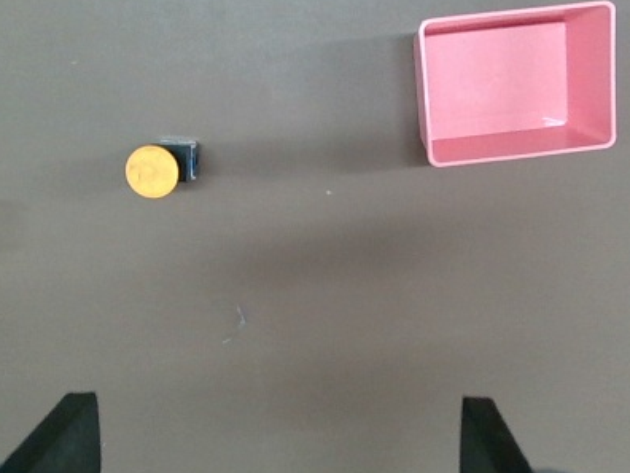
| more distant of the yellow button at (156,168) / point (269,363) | point (269,363) |
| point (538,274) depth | 56.5 centimeters |
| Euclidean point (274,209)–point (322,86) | 11.4 centimeters |
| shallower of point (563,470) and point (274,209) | point (274,209) |
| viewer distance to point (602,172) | 53.8 centimeters |
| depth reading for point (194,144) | 52.1 centimeters |
